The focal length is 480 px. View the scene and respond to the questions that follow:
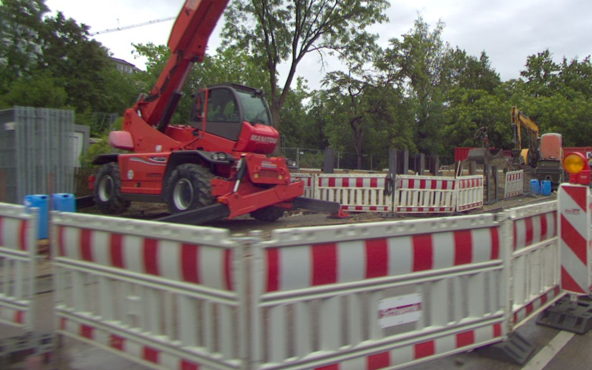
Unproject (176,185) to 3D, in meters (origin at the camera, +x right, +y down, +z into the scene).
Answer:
(-2.31, -0.01, 9.67)

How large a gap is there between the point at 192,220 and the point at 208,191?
1.01 m

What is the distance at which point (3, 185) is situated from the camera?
7.80 meters

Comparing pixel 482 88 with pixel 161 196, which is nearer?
pixel 161 196

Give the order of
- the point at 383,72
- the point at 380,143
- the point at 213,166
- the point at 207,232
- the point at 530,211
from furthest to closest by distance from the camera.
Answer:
the point at 380,143 > the point at 383,72 > the point at 213,166 > the point at 207,232 > the point at 530,211

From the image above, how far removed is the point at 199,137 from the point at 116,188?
8.14 feet

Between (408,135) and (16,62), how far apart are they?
33.1 metres

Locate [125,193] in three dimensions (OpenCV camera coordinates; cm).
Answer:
(-377, 16, 1105)

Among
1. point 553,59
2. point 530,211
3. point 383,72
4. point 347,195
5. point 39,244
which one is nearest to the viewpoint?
point 530,211

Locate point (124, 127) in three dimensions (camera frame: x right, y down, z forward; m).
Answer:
(-4.51, -1.48, 13.03)

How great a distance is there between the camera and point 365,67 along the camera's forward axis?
102 ft

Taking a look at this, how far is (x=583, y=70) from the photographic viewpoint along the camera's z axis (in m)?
48.6

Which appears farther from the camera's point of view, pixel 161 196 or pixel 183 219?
pixel 161 196

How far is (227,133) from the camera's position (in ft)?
36.0

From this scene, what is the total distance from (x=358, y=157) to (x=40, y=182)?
86.4 ft

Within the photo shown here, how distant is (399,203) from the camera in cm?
1308

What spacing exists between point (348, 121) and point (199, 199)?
92.2 ft

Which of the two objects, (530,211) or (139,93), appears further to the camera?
(139,93)

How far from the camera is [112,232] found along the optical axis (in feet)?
26.6

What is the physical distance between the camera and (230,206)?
29.8 feet

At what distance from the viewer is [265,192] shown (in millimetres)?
9720

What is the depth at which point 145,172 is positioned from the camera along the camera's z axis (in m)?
10.5

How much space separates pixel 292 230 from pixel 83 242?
12.0ft
